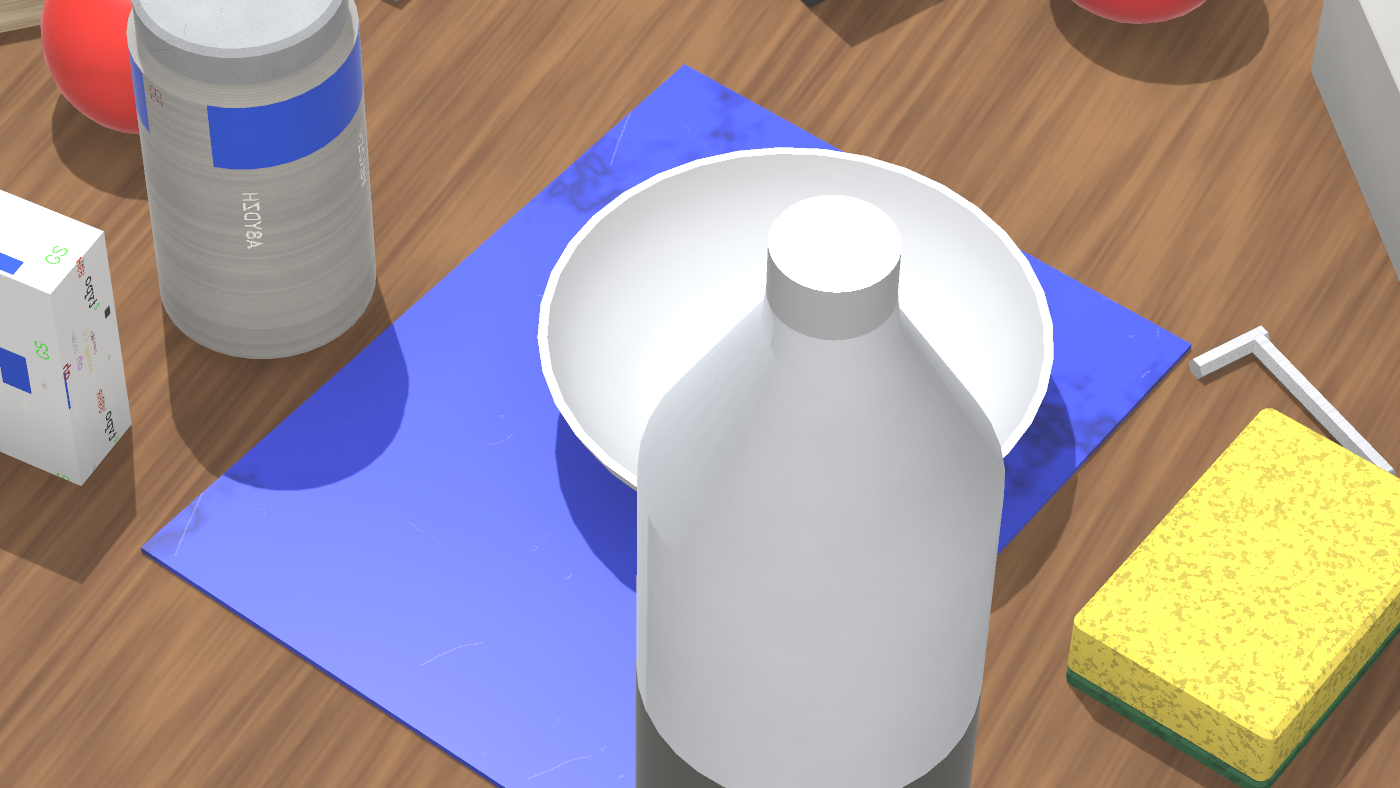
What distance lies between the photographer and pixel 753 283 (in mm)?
1280

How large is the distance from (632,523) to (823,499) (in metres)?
0.328

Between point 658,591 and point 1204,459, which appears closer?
point 658,591

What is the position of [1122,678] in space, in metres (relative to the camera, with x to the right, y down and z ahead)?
(0.126, 0.085, 1.166)

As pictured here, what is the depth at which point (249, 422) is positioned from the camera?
1.250 meters

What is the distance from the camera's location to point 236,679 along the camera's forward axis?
3.882 ft

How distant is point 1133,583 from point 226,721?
0.901 feet

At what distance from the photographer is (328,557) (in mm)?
1212

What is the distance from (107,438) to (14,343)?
0.187ft

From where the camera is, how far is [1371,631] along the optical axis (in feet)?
3.840

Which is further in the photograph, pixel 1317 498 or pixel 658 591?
pixel 1317 498

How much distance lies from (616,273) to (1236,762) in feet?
0.851

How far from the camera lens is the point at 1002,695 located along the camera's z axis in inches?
46.61

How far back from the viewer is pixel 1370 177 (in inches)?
51.70

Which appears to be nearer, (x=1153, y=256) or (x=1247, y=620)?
(x=1247, y=620)

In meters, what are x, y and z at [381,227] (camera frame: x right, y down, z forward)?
(-0.106, -0.056, 1.308)

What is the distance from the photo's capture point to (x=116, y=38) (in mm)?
1287

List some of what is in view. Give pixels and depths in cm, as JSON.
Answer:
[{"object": "bottle", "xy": [816, 536], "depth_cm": 90.2}]
